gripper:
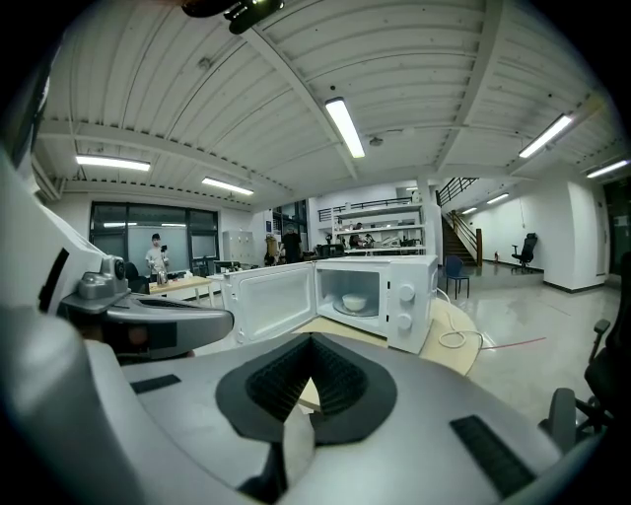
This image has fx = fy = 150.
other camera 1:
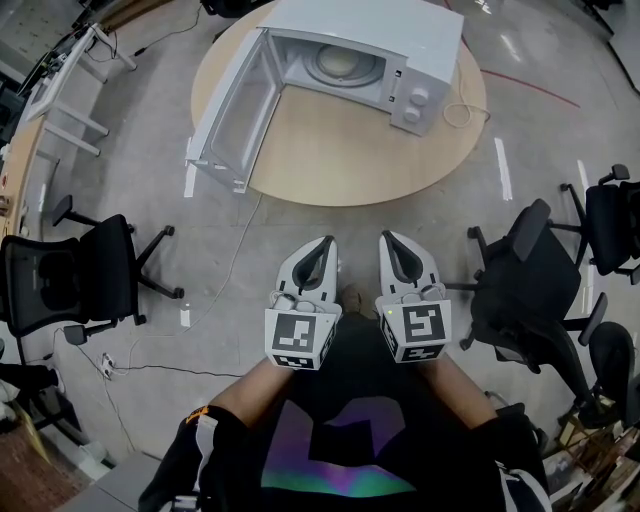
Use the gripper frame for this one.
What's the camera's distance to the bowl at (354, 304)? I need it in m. That's 0.56 m.
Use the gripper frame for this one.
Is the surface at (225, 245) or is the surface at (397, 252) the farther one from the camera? The farther one is the surface at (225, 245).
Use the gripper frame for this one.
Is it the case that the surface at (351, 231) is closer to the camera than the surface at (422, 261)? Nope
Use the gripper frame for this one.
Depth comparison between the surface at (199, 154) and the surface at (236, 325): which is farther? The surface at (199, 154) is the farther one.
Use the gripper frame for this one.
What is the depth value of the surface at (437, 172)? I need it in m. Its depth is about 2.47 m.
